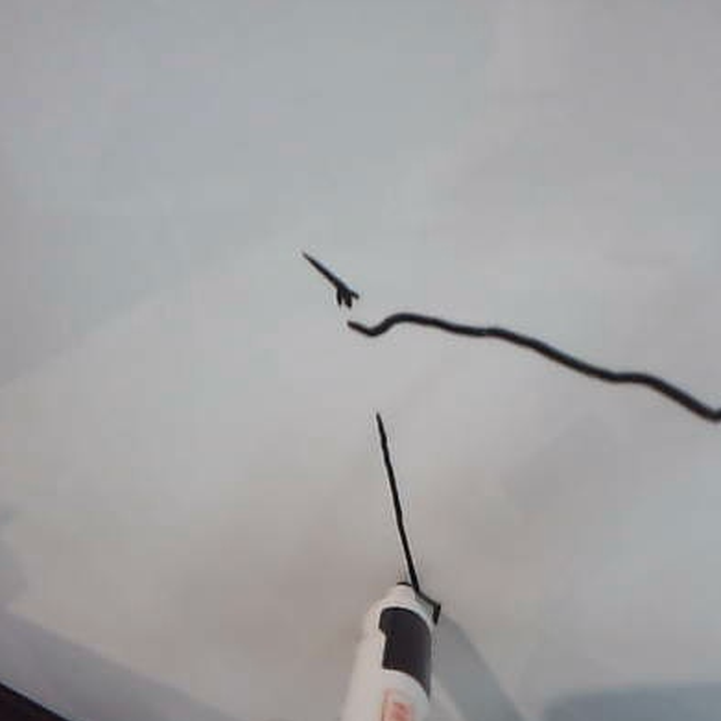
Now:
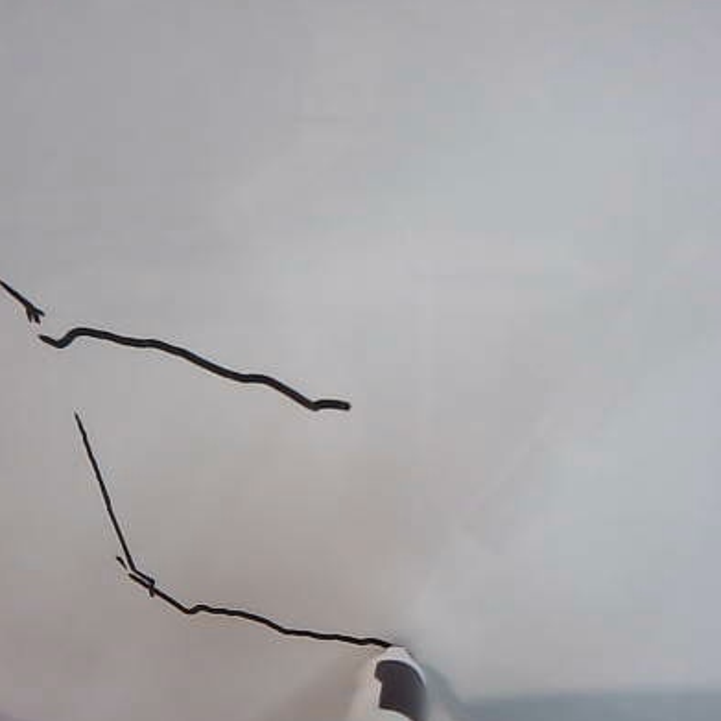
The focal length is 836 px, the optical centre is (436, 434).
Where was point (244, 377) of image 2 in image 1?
[616, 375]
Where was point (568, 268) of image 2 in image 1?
out of view
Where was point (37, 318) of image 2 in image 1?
[349, 301]
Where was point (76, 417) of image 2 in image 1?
[377, 419]
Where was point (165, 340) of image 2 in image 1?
[511, 329]
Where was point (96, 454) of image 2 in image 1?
[394, 462]
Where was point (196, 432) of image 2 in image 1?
[533, 440]
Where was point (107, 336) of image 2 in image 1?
[437, 323]
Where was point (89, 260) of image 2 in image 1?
[430, 229]
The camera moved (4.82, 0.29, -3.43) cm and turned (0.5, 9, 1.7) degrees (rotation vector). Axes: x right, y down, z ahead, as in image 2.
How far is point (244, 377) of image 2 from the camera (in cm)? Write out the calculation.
In image 1: (616, 375)
Lens distortion: small
Without the rotation = (616, 375) rotated by (-0.5, -9, -1.7) degrees = (480, 380)
Disparity in x = 480 - 244 = 236 px
Pixels from centre = 480 - 436 = 44 px
Depth = (focal length × move right - pixels from centre × move ahead) / disparity = (836 × 4.82 - 44 × (-3.43)) / 236 = (4029.52 - (-150.92)) / 236 = 4180.44 / 236 = 17.7 cm
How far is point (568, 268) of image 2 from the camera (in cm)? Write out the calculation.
In image 1: out of view, so can't triangulate
Depth ≈ 13.5 cm
